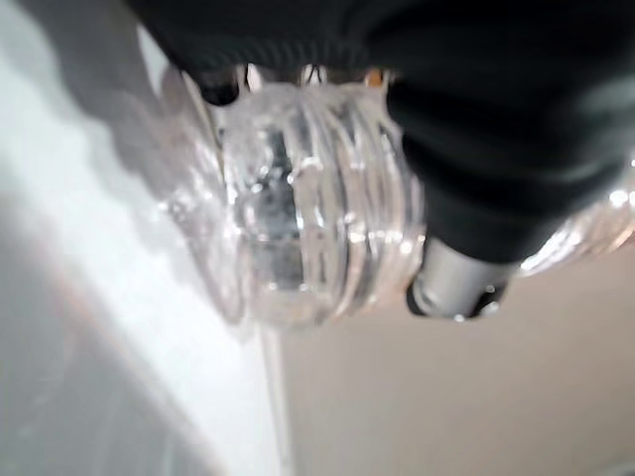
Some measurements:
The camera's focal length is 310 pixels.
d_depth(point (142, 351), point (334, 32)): 0.056 m
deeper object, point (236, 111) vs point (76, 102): point (236, 111)
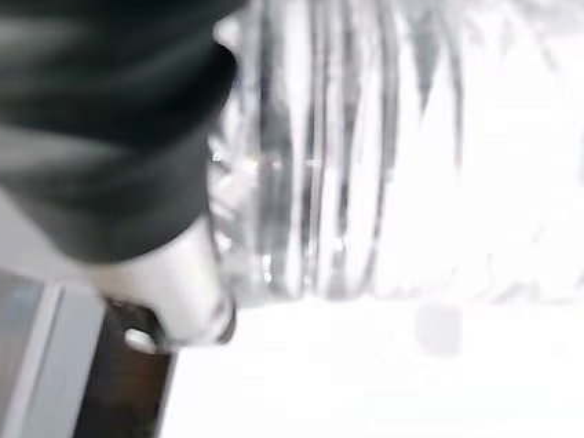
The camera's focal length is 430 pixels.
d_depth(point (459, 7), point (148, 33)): 0.048 m
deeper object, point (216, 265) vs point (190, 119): point (216, 265)
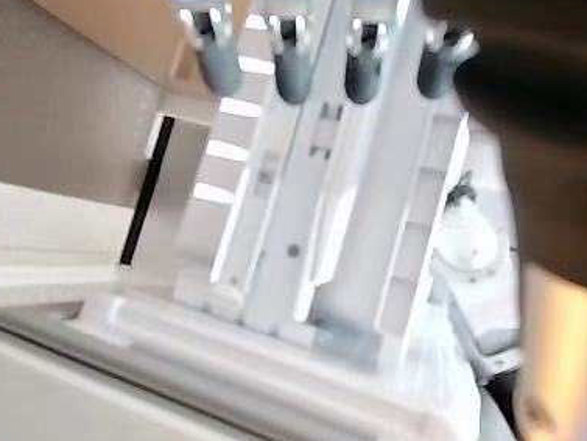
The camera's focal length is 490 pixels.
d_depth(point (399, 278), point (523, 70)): 0.203 m
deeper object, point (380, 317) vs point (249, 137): point (249, 137)
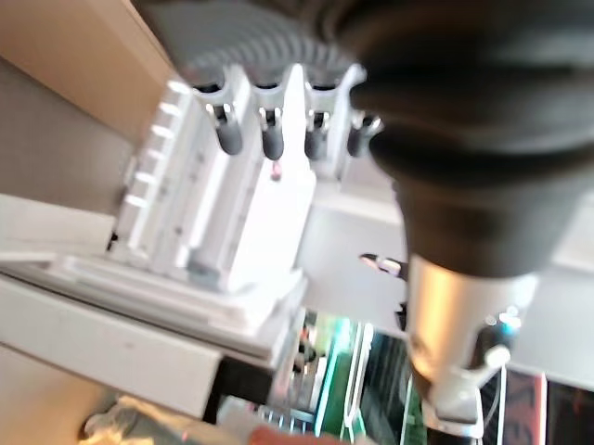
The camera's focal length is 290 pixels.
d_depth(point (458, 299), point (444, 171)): 0.076 m
